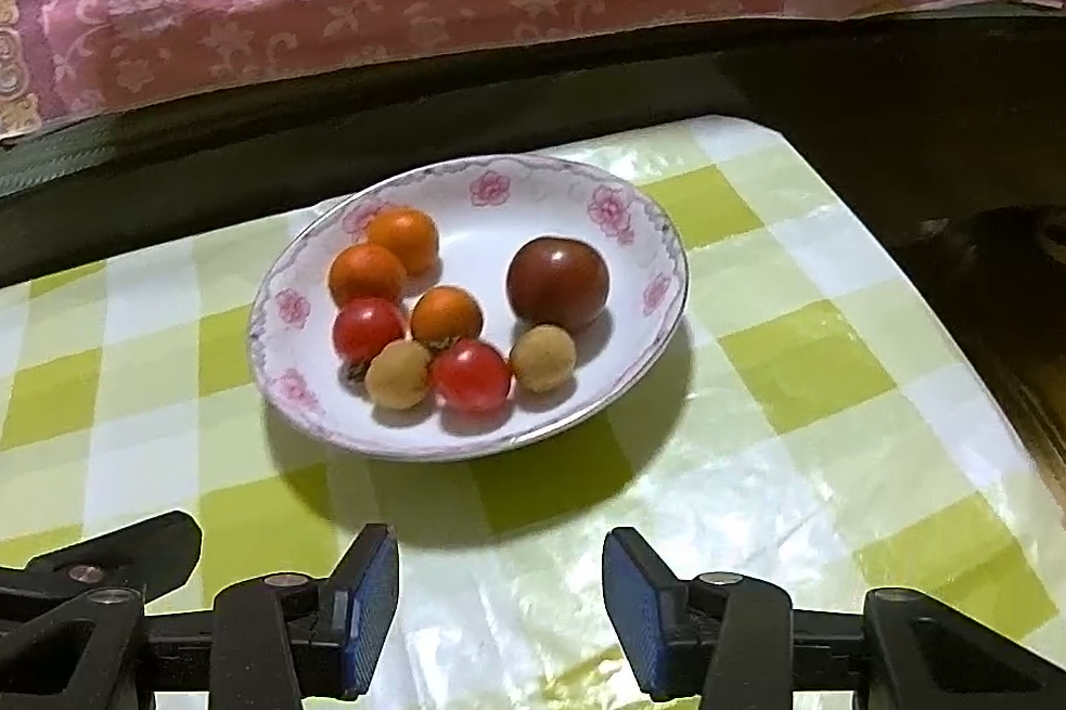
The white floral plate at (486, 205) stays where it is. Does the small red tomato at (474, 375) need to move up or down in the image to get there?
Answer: up
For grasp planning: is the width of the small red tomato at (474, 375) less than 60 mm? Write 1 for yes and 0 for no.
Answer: 1
